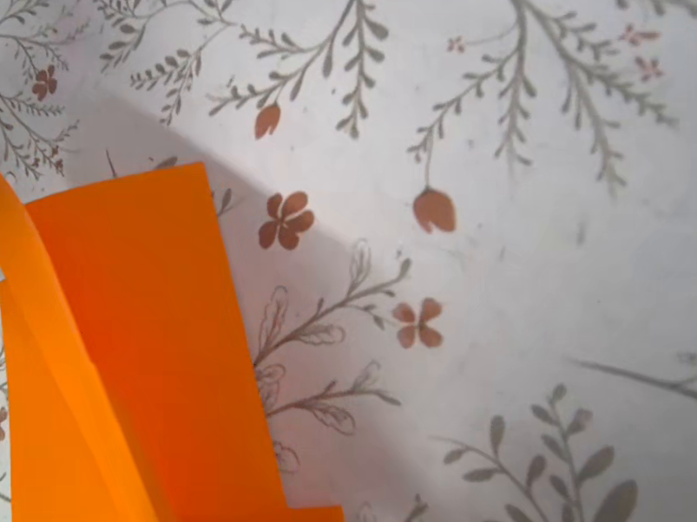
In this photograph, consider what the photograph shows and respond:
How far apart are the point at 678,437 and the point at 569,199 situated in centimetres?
4.9

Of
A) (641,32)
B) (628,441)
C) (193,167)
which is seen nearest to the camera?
(628,441)

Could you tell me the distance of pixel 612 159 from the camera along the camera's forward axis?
146 mm

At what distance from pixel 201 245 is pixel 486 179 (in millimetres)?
76

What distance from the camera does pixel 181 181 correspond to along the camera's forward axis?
17.6 cm

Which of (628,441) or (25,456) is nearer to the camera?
(628,441)

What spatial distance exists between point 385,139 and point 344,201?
0.018 metres

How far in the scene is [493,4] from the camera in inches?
6.45

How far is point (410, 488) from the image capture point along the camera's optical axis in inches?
5.46

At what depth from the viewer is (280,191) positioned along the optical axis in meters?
0.169

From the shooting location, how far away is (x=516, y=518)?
0.132 meters

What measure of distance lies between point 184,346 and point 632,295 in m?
0.103

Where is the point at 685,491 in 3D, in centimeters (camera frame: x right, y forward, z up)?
(5.9, 12.6, -4.0)

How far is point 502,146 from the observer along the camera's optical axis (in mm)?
154

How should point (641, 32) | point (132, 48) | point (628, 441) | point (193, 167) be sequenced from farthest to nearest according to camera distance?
point (132, 48) > point (193, 167) > point (641, 32) > point (628, 441)

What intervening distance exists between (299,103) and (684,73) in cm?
8.6

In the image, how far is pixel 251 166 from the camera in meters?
0.174

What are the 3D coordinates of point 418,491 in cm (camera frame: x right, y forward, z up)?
(1.4, 13.8, -4.9)

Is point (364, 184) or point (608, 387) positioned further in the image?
point (364, 184)

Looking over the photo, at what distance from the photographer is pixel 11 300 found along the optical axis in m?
0.191

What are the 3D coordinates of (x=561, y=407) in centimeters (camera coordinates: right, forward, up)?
(4.1, 13.5, -2.9)

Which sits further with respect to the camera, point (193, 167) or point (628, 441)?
point (193, 167)

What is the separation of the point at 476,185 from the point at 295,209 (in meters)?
0.046
